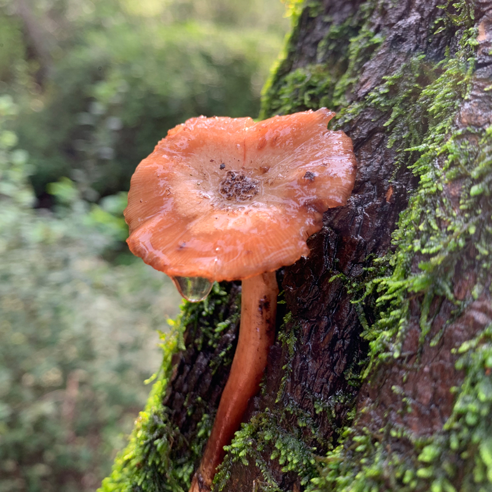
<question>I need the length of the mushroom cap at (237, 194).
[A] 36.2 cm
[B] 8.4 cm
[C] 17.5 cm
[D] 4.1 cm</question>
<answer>D</answer>
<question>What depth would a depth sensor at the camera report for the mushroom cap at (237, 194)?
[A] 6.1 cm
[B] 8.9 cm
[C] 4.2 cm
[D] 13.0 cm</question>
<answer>B</answer>
